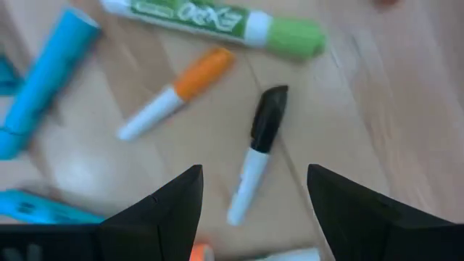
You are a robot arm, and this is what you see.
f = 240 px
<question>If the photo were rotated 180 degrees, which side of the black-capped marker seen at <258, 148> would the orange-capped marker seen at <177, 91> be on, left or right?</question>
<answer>Right.</answer>
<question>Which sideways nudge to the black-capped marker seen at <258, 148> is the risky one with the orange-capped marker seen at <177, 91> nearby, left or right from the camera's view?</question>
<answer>Left.</answer>
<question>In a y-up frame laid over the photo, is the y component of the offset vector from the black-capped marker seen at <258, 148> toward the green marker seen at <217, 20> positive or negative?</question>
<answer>Positive.</answer>
